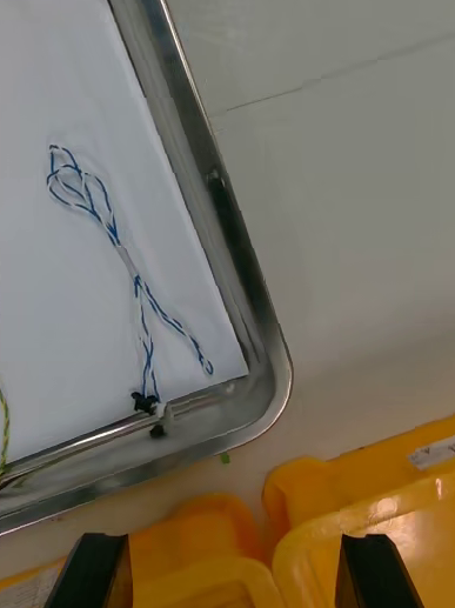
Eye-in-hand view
Question: The spot at pixel (114, 74): more than 9.3 cm from the lens or not?
Answer: yep

Question: Is the separation between the spot at pixel (195, 479) and the camera under 20 cm?
Answer: nope

Question: Depth estimate for the spot at pixel (275, 575), please.
Answer: 22.9 cm

Question: Can you estimate how far the spot at pixel (25, 220) is from the spot at pixel (289, 287)?
Answer: 14.6 cm

Question: Along the viewing direction, how far away is the spot at pixel (367, 265)?
Answer: 26.7 cm

Question: How much distance separates the camera from the spot at pixel (253, 418)?
Answer: 24.7 cm

Question: How far from the spot at pixel (195, 479) is the spot at pixel (367, 265)?
Answer: 16.7 cm

Question: So how far away from us is the spot at pixel (25, 220) in this picture?
Answer: 24.3 cm

